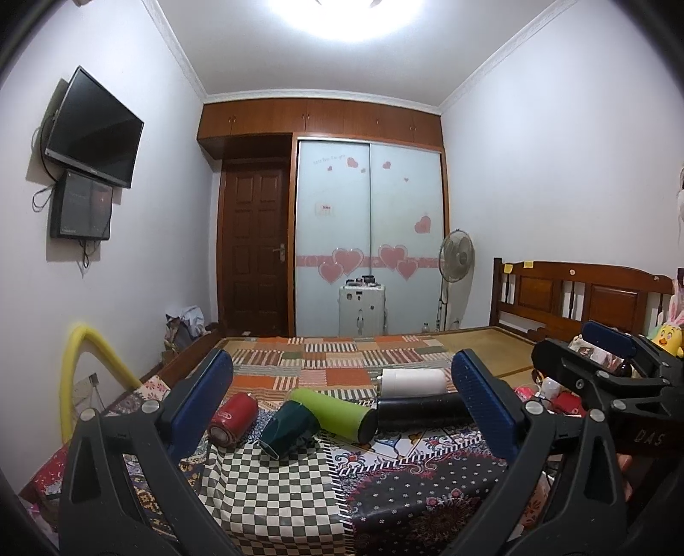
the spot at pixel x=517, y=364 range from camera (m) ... 1.02
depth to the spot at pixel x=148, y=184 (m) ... 1.37
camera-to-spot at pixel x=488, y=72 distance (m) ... 1.44
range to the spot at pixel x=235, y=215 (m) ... 2.79
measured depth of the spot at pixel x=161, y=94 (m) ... 1.23
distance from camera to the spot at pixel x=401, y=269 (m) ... 2.45
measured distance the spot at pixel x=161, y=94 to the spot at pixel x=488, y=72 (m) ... 2.58
